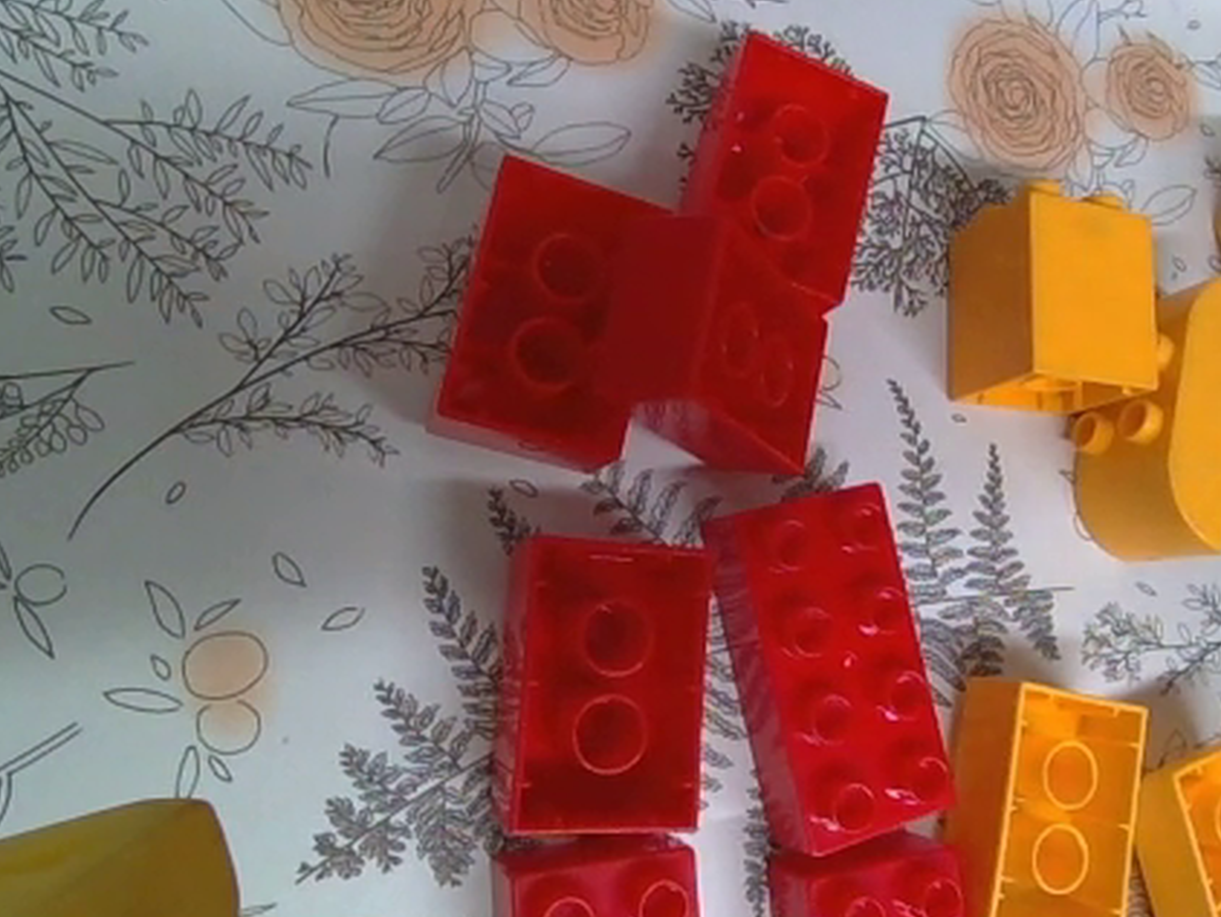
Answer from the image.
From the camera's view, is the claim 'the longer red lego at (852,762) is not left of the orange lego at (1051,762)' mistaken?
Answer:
Yes.
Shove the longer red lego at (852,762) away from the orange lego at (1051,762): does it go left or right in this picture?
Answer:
Left.
